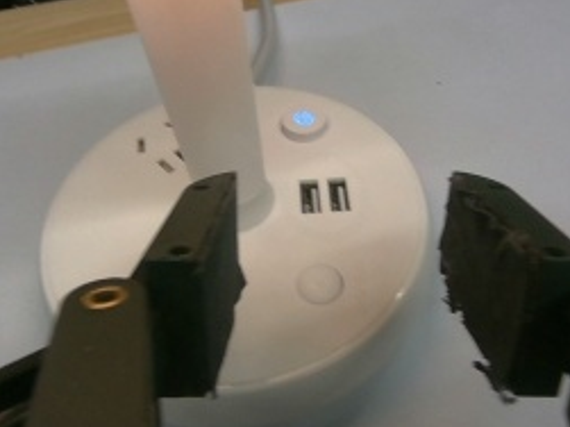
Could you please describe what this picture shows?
A dark two-fingered gripper is open around the round white base of a lamp-like device with an upright stem, USB ports, power socket slots and buttons, on a pale surface.
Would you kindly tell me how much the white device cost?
I can't tell its price from the photo.
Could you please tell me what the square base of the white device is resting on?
The base is round, and it's on a pale surface.
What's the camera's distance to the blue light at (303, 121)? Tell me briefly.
Looking through the camera, the blue light at (303, 121) is about 16.6 centimeters away.
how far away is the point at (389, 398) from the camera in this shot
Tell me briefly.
From the lens, the point at (389, 398) is about 14.0 centimeters away.
